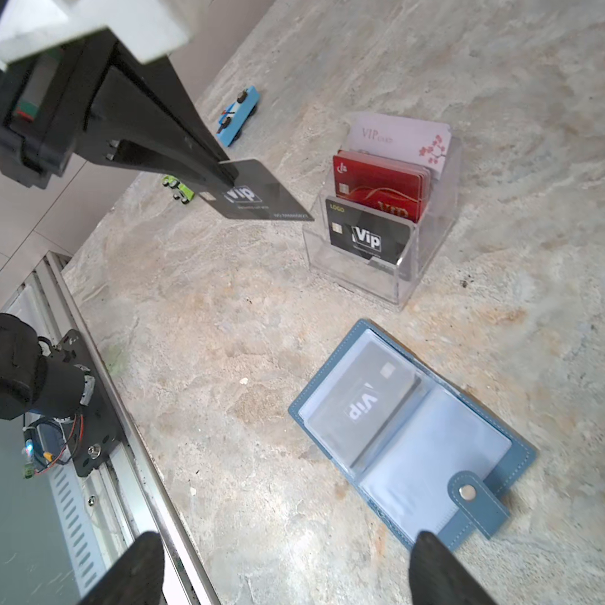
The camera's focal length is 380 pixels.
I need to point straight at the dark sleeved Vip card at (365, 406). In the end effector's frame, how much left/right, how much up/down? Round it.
right by 7 centimetres / down by 10 centimetres
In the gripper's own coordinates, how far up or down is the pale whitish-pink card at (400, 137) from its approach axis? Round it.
up by 9 centimetres
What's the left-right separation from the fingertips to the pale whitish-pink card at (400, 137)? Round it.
right by 10 centimetres
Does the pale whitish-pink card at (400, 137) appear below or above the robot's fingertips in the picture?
above
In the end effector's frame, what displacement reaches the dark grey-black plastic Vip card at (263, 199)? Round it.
left by 1 centimetre / up by 6 centimetres / forward by 17 centimetres
